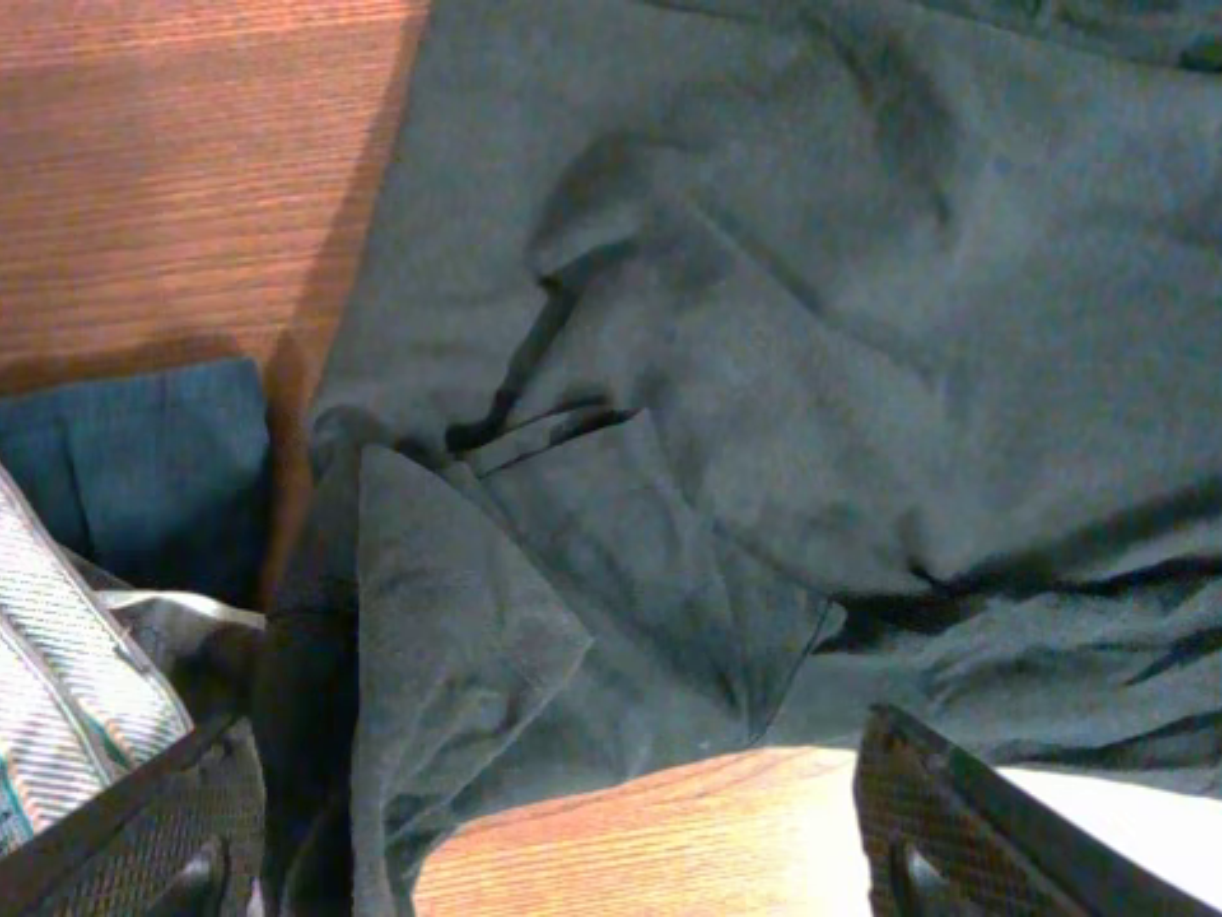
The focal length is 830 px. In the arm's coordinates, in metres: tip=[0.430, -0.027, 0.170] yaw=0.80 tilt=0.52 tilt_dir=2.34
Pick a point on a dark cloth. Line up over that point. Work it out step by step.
Dark cloth: pixel (849, 406)
Where the gripper would land: (551, 607)
Gap right in the picture ≈ 0.100 m
Gap up in the picture ≈ 0.065 m
Picture right, in the arm's axes = (cos(yaw), sin(yaw)) = (cos(0.80), sin(0.80)) = (0.697, 0.717)
Picture up, in the arm's axes = (-sin(yaw), cos(yaw)) = (-0.717, 0.697)
Move = gap right × picture right + gap up × picture up = 0.100 × (0.697, 0.717) + 0.065 × (-0.717, 0.697) = (0.023, 0.117) m
Goal = tip + move = (0.430, -0.027) + (0.023, 0.117) = (0.453, 0.090) m
Distance to move = √(0.023² + 0.117²) = 0.119 m
Lined up already (within 0.02 m)? 0.119 ≥ 0.02, so no
